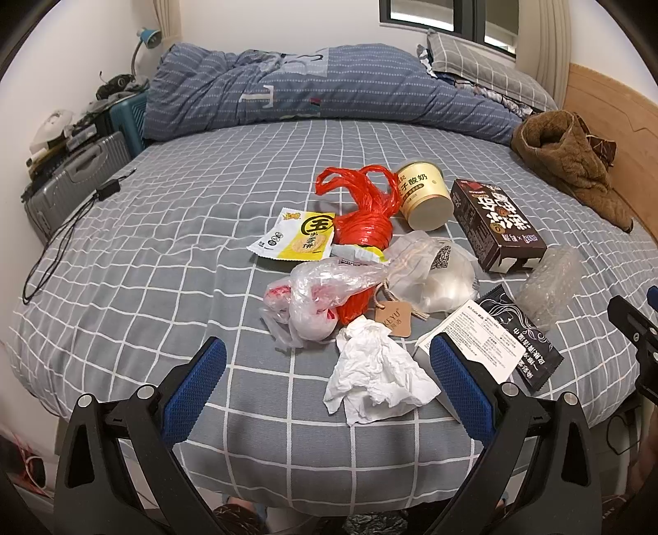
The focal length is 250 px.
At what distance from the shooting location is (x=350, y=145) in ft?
1.92

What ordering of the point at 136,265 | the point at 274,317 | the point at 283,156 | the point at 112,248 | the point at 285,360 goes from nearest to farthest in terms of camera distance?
the point at 285,360 → the point at 274,317 → the point at 136,265 → the point at 112,248 → the point at 283,156

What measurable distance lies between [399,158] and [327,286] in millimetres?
458

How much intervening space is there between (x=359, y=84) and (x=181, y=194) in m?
0.65

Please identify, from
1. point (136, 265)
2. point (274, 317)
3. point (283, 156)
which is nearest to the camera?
point (274, 317)

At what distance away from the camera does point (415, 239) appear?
0.878 ft

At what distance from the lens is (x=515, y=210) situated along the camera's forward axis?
0.921 feet

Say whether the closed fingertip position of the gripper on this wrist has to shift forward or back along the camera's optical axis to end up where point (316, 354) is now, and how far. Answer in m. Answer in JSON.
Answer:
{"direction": "forward", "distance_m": 0.070}

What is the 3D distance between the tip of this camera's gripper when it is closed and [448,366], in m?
0.07

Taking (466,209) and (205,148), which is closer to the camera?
(466,209)

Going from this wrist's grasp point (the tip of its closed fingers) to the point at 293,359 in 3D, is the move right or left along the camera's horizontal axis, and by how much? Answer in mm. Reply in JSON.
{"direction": "left", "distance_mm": 27}

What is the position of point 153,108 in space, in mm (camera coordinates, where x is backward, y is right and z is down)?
(-599, -614, -575)

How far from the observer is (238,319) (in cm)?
21.8

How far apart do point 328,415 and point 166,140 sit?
1.04m

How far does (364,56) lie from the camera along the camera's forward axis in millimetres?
649

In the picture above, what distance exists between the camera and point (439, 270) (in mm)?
225

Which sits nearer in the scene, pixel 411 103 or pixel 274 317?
pixel 274 317

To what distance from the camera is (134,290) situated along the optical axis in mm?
239

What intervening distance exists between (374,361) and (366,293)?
0.06m

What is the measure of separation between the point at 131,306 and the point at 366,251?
0.26m

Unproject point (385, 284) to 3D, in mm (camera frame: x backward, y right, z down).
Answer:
(-242, 58, 14)

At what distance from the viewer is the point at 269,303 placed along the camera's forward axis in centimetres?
20.3

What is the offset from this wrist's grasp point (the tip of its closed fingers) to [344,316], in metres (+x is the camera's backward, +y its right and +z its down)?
(-0.079, 0.015, 0.004)

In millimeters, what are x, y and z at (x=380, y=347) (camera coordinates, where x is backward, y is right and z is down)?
(-177, 39, 57)

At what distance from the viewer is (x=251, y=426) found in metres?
0.16

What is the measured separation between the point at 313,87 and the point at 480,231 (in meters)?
0.72

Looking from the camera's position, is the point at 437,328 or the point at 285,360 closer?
the point at 437,328
